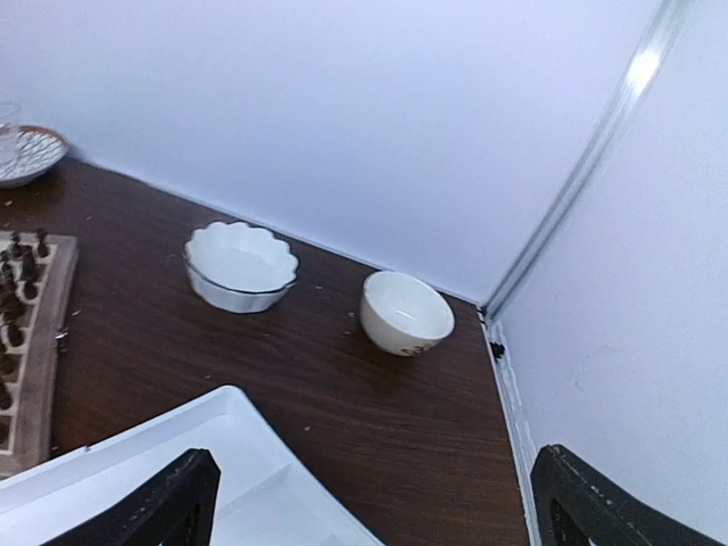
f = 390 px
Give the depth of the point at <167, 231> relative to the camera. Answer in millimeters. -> 482 millimeters
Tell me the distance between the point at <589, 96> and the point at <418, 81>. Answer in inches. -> 10.6 inches
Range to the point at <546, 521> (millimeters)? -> 83 millimeters
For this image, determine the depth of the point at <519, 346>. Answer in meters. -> 0.586 meters
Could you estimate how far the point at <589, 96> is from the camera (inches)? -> 19.0 inches
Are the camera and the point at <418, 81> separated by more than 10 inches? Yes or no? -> yes
